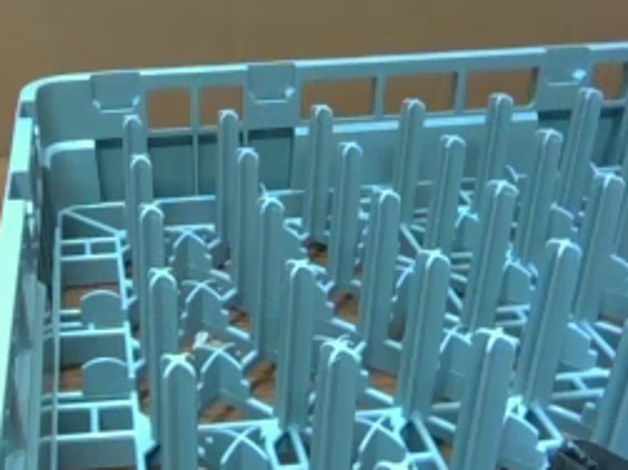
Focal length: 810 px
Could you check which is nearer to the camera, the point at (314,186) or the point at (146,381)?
the point at (146,381)

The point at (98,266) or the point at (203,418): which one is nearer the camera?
the point at (203,418)

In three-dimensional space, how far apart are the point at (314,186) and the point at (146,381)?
0.172 m

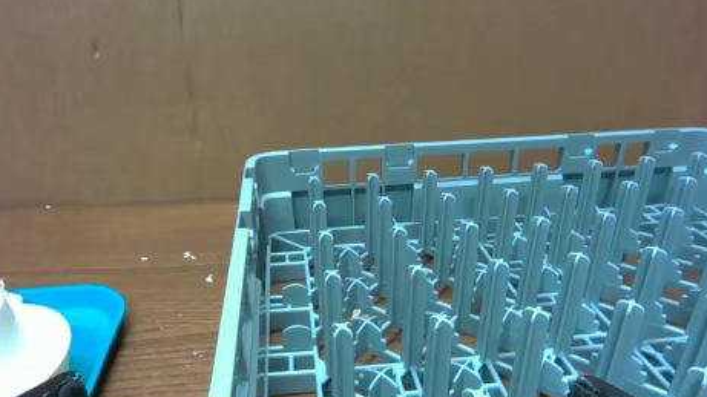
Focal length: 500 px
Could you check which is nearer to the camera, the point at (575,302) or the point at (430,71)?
the point at (575,302)

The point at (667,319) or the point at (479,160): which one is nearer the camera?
the point at (667,319)

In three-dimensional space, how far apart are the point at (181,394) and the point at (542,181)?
0.383 m

